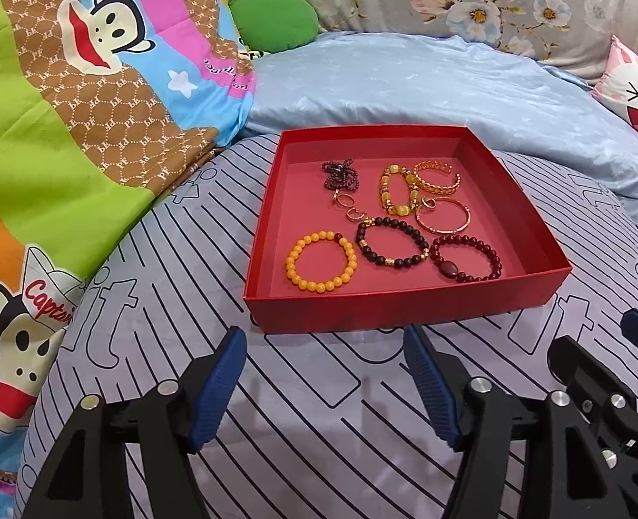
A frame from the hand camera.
Estimate the real-world distance between the point at (397, 255) and the point at (191, 392). [millimeters] Reply in plain English.
=> Best guess: 208 mm.
How far does the point at (549, 258) sit from the point at (559, 322)? [millimeters] Reply in plain English.
=> About 56 mm apart.
How do the point at (286, 34) and the point at (191, 392) compare, which is closer to the camera? Reply in plain English.
=> Closer: the point at (191, 392)
Which has the lower depth value, the point at (284, 144) or the point at (549, 258)? Reply in plain English.
=> The point at (549, 258) is closest.
the depth at the point at (397, 255)? [millimeters] Reply in plain English.
=> Looks like 248 mm.
The point at (559, 322) closer than the point at (468, 175)? Return a boolean.
=> true
